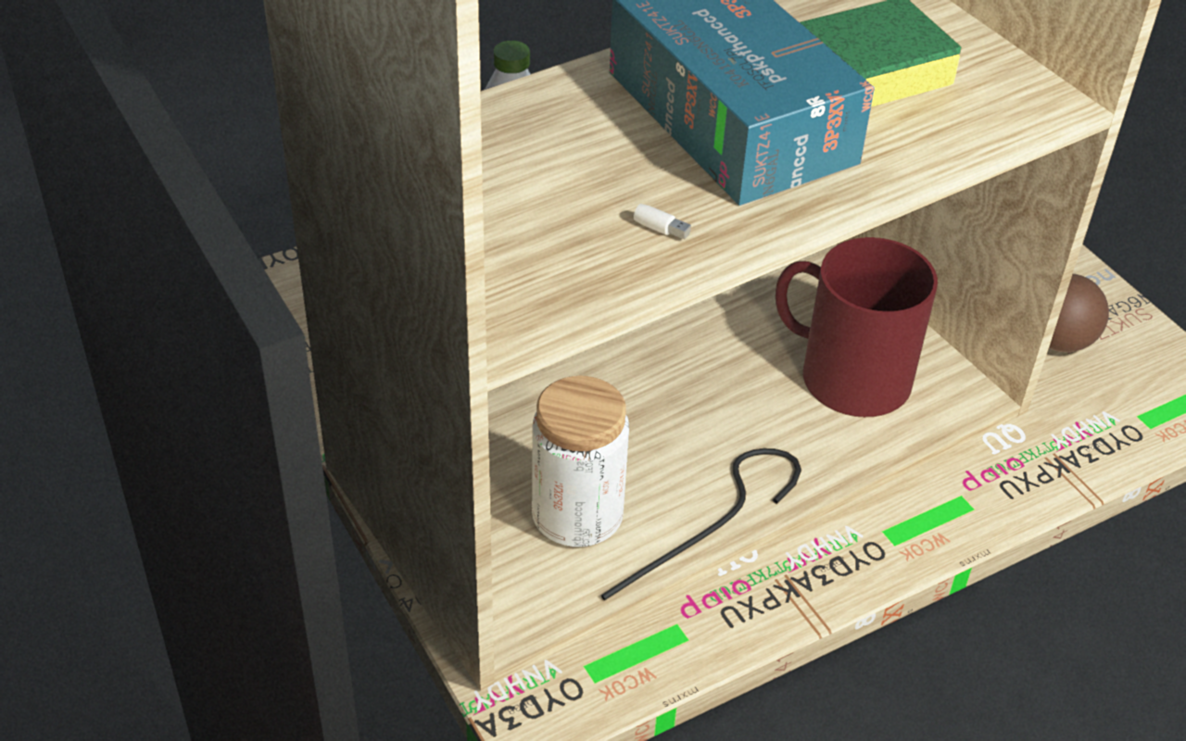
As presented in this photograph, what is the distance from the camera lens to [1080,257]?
1.440 m

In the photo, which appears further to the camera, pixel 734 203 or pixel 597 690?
pixel 597 690

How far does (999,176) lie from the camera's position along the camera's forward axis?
120.3cm

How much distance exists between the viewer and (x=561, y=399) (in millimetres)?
1108

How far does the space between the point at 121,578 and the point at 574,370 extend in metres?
0.969

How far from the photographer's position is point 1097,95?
3.567 ft

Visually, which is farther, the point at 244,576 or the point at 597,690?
the point at 597,690

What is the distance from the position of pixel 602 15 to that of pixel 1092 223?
99.3 centimetres

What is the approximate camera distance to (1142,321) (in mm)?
1380

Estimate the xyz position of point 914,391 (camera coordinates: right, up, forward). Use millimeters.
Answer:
(263, -17, 1293)

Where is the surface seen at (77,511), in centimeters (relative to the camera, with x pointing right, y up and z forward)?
(-68.4, -18.7, 209.9)

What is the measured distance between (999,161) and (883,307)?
0.896 ft

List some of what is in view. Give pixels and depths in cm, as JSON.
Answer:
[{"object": "box", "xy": [742, 90], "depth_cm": 98.1}]

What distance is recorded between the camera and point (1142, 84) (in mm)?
2882

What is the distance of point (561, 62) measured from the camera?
287.7 cm

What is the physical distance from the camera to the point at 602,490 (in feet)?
3.684

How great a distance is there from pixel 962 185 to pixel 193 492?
540 mm
